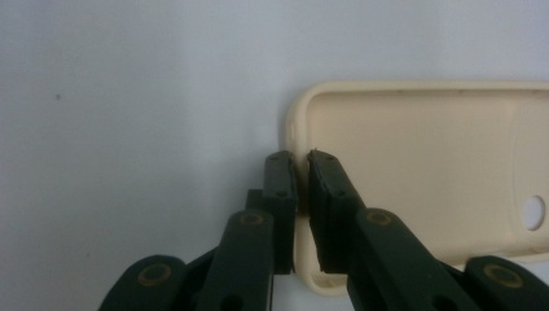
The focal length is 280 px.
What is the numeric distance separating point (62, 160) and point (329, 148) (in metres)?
0.087

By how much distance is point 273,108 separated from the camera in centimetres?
10.5

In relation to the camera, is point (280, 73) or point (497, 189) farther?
point (497, 189)

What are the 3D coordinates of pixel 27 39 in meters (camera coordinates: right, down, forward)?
(-0.074, -0.035, 0.085)

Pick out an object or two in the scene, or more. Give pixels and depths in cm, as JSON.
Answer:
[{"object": "beige phone case", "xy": [420, 156], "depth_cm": 10.9}]

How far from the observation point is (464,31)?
0.126 meters

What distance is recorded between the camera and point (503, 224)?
0.131 metres

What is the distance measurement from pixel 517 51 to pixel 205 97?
0.149 metres

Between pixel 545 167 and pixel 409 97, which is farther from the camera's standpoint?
pixel 545 167

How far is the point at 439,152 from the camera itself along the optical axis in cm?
11.3

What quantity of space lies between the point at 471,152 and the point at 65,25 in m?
0.168

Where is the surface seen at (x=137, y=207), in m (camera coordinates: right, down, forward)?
(-0.046, 0.018, 0.096)

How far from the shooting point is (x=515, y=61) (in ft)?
0.444

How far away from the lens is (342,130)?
0.098 metres

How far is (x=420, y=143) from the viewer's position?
0.354ft

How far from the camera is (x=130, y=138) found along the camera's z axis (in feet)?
0.308

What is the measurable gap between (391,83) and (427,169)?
1.44 inches

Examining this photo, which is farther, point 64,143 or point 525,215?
point 525,215
